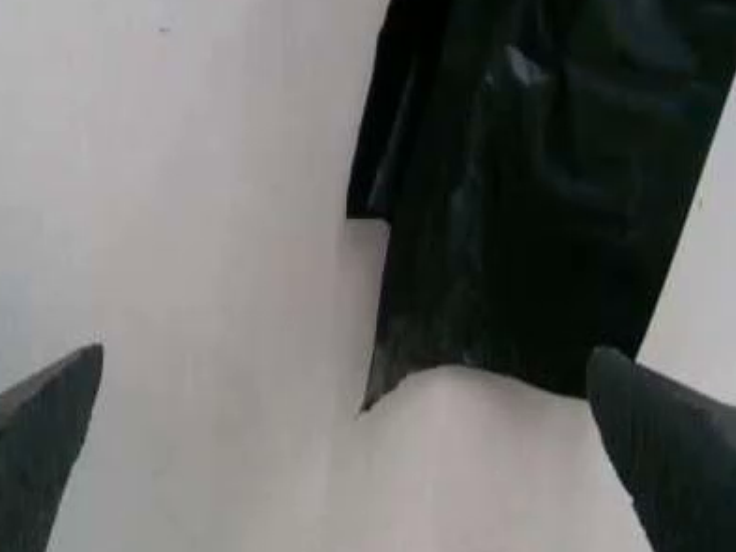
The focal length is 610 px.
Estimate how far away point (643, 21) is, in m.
0.46
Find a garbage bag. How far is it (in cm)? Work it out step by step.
Pixel: (560, 47)
Opposite edges: (369, 96), (692, 193)
Size in the image = √((692 − 369)² + (193 − 96)²) = 337 px
True size ≈ 27.4 cm
Depth = focal length × true size / size in the image = 610 × 27.4 / 337 = 49.6 cm
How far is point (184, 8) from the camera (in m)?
0.46
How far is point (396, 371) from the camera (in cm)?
54.0
